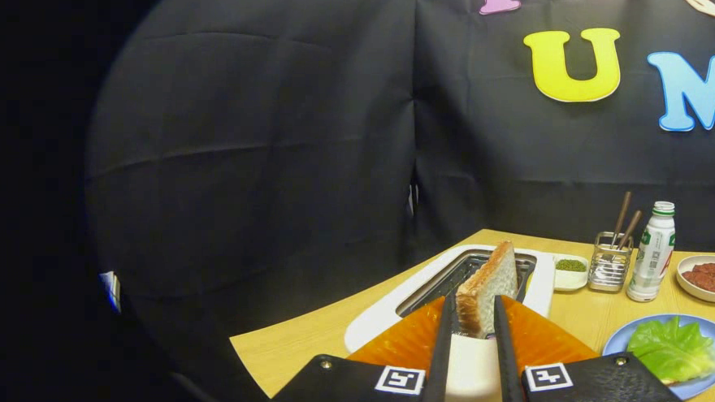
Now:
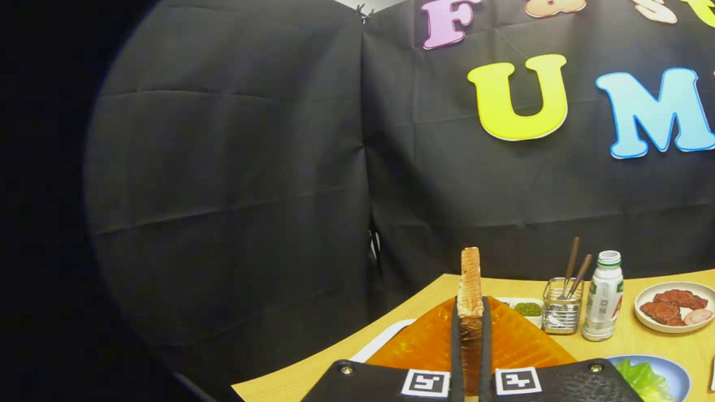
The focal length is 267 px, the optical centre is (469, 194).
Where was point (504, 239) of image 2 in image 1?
[550, 195]
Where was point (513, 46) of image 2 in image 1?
[568, 18]
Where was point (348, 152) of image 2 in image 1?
[398, 103]
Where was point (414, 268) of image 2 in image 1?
[453, 221]
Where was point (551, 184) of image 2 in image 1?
[600, 147]
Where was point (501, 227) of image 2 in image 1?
[548, 183]
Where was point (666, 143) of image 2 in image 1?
[711, 122]
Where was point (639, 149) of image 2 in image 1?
[685, 124]
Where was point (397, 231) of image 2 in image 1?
[440, 182]
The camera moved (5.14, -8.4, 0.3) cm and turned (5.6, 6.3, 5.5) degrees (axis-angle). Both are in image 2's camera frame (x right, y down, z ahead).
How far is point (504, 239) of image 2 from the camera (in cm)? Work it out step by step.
In image 1: (550, 195)
Lens distortion: too large to triangulate
Estimated depth ≈ 80.4 cm
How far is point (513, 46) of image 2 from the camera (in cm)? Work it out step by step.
In image 1: (568, 18)
Lens distortion: too large to triangulate
Estimated depth ≈ 76.4 cm
